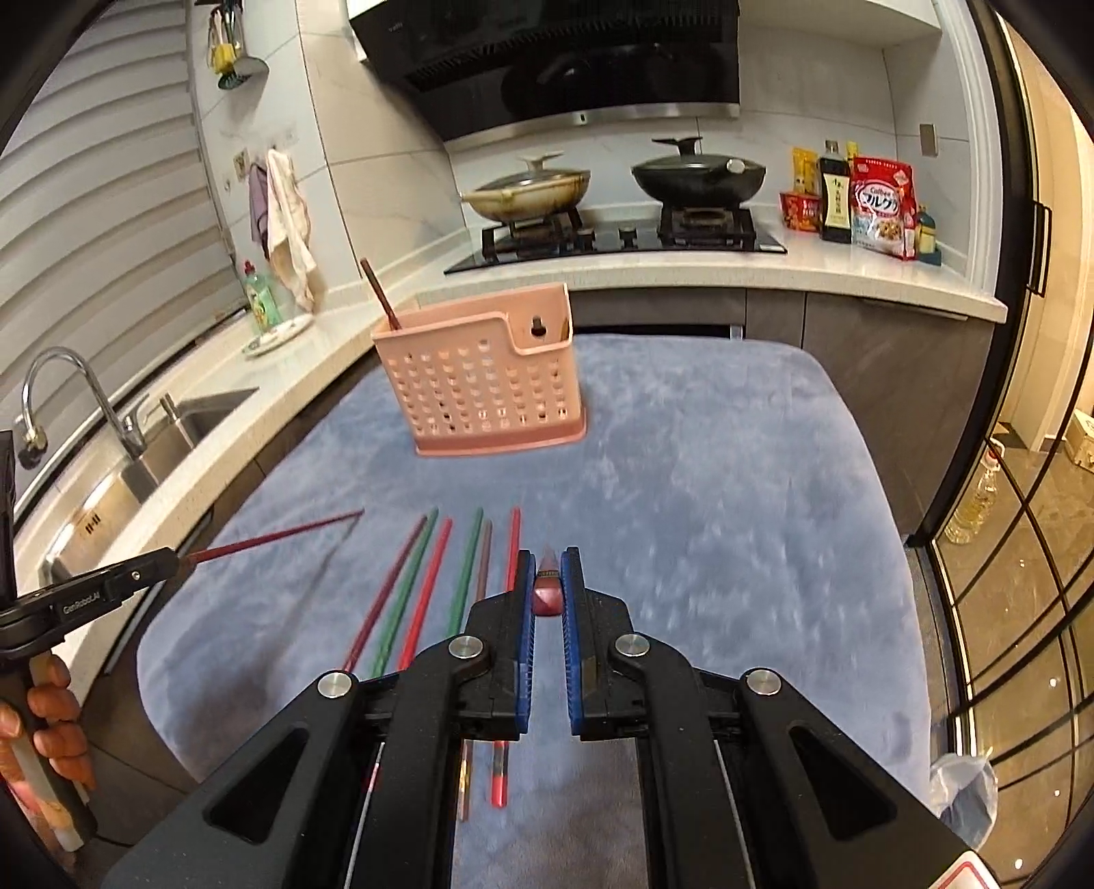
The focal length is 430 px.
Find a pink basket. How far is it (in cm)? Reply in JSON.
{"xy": [480, 371], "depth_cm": 37.9}
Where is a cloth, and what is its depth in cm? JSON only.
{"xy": [290, 223], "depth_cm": 75.4}
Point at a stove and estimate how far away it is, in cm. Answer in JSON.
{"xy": [556, 236], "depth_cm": 96.8}
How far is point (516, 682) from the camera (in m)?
0.065
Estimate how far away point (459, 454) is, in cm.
44.2
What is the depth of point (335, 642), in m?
0.283
